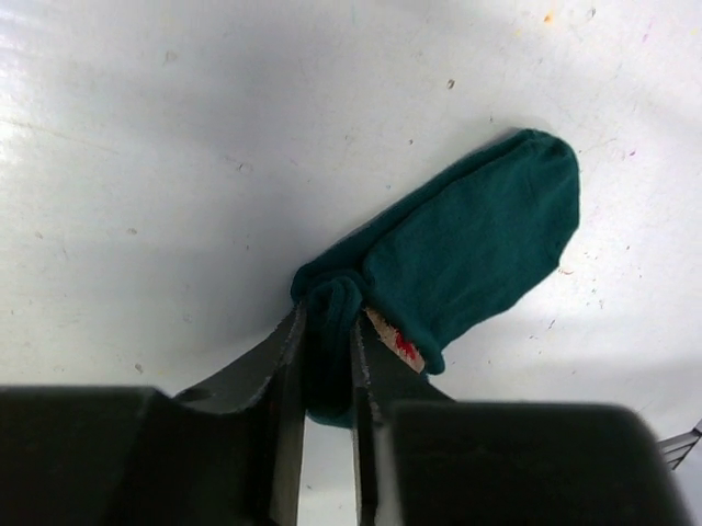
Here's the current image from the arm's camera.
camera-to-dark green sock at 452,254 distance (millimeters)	174
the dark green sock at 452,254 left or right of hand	right
